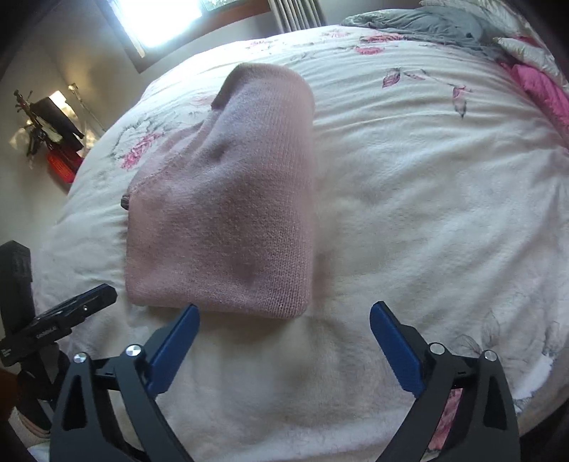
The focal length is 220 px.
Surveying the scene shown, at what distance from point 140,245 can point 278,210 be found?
0.132 meters

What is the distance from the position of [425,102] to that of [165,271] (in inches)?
14.86

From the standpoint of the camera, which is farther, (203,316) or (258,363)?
(203,316)

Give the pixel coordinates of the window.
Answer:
(167,18)

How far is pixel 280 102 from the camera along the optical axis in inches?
6.06

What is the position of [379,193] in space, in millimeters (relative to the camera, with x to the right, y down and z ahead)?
(86, -44, 179)

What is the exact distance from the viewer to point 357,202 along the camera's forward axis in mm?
182

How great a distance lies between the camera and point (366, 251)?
6.35 inches

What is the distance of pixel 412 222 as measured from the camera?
157 millimetres

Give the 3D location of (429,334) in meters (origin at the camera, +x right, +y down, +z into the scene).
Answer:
(0.103, 0.066, 0.119)

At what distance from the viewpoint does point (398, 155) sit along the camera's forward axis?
0.190 m

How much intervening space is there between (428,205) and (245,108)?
177 millimetres

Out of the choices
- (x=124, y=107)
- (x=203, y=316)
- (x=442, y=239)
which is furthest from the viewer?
(x=124, y=107)

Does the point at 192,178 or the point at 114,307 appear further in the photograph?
the point at 114,307

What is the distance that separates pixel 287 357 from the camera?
14.7 cm

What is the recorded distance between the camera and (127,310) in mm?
192

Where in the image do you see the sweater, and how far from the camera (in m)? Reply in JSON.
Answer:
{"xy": [242, 213], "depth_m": 0.142}

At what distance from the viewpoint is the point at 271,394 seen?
0.454 feet

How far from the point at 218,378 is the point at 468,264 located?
0.229 m
